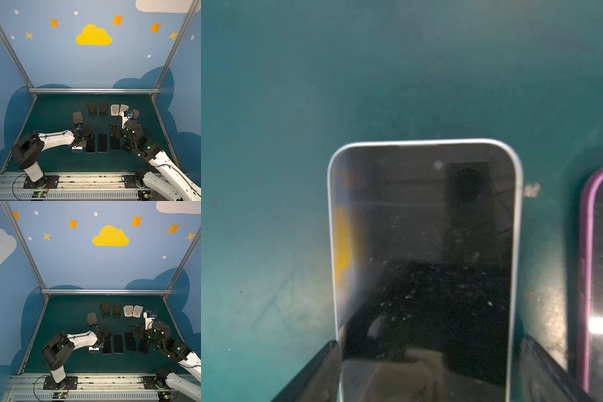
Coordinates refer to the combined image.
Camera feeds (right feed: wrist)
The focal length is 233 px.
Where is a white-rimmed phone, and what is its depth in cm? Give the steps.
Location: (425, 238)
Endpoints: (332, 270), (517, 270)
Size in the image = 517 - 332 = 185 px
Real size ≈ 7.3 cm
Depth = focal length * real size / size in the image = 233 * 7.3 / 185 = 9.2 cm
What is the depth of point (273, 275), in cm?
10.4
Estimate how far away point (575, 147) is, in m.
0.08
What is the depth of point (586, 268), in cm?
7.9
